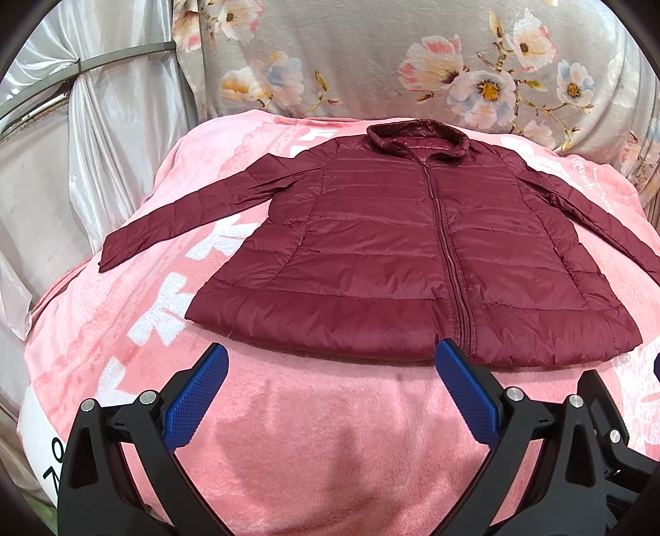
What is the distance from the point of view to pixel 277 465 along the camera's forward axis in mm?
140

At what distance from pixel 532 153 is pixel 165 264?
0.897m

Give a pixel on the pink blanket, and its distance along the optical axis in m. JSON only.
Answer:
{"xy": [313, 445], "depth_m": 0.152}

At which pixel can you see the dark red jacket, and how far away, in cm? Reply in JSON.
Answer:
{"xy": [413, 256], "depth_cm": 25.5}

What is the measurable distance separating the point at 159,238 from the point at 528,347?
530 mm

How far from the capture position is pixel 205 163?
544 mm

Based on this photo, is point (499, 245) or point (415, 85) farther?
point (415, 85)

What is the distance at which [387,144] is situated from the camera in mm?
471

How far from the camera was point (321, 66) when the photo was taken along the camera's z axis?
0.533 m

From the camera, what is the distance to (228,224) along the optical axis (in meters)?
0.382

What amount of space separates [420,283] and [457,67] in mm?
627

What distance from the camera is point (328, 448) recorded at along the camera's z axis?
0.149 metres

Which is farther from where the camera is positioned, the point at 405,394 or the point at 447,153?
the point at 447,153

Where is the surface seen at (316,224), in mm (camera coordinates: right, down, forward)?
(-17, -55, 323)

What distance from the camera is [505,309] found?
18.0 centimetres

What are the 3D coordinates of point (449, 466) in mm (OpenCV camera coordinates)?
(85, 142, 124)

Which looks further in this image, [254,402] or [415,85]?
[415,85]

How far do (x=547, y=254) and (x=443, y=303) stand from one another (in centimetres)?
19.0

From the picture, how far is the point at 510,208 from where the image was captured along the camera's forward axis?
1.024 ft
